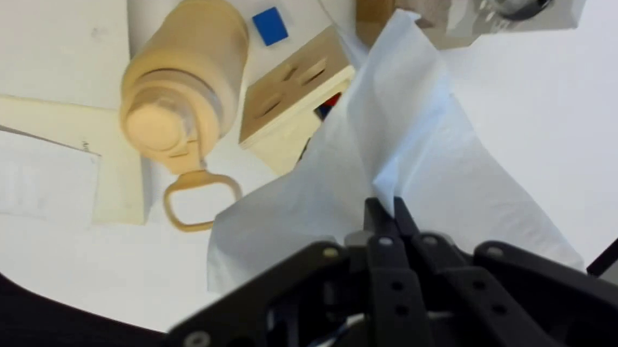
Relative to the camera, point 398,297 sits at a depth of 0.09 meters.
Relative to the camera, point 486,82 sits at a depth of 0.53 meters.
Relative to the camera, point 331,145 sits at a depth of 0.18 meters.
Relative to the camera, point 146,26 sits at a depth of 0.46 meters.
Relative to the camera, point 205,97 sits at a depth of 0.28 meters.
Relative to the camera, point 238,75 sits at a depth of 0.35 meters.
